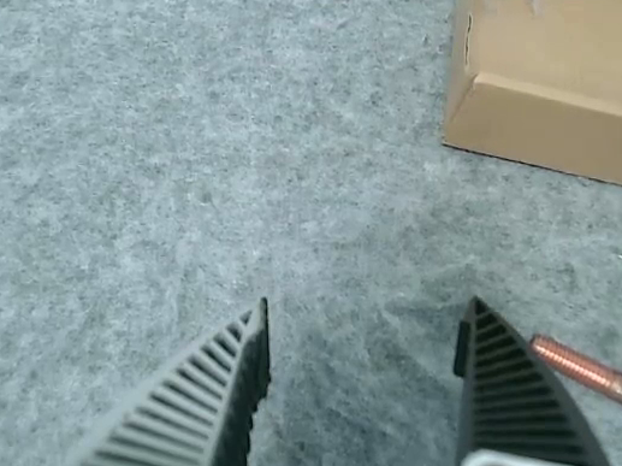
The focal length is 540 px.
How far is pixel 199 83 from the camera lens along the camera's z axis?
8.86 inches

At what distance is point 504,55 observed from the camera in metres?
0.259

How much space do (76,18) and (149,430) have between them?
0.213 m

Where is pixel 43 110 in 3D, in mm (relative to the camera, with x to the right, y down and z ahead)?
(-105, -48, 219)

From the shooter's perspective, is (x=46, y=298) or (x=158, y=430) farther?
(x=46, y=298)

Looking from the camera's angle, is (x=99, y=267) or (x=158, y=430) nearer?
(x=158, y=430)

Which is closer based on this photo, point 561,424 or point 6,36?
point 561,424

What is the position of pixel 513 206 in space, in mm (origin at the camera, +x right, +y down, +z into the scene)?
(76, -10, 202)

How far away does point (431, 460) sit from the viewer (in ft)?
0.530

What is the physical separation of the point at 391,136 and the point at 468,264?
60mm

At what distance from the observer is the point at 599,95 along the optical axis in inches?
9.80

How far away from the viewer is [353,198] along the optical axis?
0.661 feet

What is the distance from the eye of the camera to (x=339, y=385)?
172 millimetres

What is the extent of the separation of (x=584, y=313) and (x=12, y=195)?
0.679 feet

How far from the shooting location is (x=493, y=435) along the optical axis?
0.086 metres

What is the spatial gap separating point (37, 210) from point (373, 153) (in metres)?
0.124

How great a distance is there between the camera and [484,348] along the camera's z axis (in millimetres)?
109

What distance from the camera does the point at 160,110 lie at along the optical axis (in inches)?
8.62

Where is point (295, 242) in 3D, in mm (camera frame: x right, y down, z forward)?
(-6, 3, 194)

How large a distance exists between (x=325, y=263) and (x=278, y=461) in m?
0.066

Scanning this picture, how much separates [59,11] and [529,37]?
0.218 m
